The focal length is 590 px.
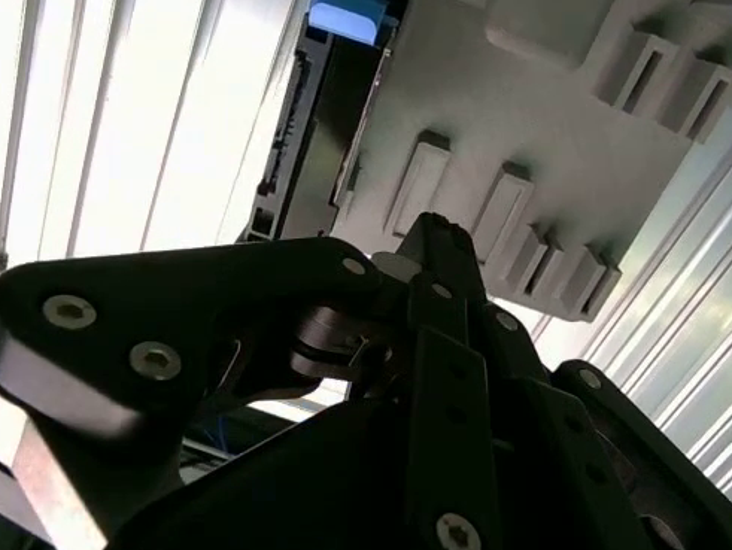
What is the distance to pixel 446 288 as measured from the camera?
0.13 meters

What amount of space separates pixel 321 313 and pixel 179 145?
248mm

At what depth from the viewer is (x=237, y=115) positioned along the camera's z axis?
0.32m

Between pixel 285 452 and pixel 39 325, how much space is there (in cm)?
3.5

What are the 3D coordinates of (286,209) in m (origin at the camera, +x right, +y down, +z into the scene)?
(-0.023, -0.019, 0.172)

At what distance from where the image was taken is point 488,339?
0.12 metres

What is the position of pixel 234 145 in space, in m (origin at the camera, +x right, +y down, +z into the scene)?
(-0.070, -0.070, 0.323)

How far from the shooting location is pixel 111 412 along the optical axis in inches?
2.80

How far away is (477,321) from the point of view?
0.12 m

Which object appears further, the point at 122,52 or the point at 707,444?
the point at 707,444

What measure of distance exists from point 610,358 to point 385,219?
0.578ft

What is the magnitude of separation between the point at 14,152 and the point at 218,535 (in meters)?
0.34

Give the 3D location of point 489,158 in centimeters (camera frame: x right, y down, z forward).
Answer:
(6.5, -6.1, 31.0)

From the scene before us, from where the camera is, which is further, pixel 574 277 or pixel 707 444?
pixel 707 444

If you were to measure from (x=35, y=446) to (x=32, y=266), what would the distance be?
25mm

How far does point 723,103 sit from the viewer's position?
0.893 feet

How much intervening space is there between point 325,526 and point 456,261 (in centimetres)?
9.0

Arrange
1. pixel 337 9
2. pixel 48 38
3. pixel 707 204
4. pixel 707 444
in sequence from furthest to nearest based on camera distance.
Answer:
pixel 707 444 > pixel 707 204 > pixel 48 38 > pixel 337 9

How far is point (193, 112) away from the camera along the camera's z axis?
316 millimetres

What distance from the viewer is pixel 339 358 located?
115mm

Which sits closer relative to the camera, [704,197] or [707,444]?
[704,197]

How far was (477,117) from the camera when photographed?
30.0 cm

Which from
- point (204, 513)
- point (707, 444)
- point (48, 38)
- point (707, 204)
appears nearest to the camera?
point (204, 513)
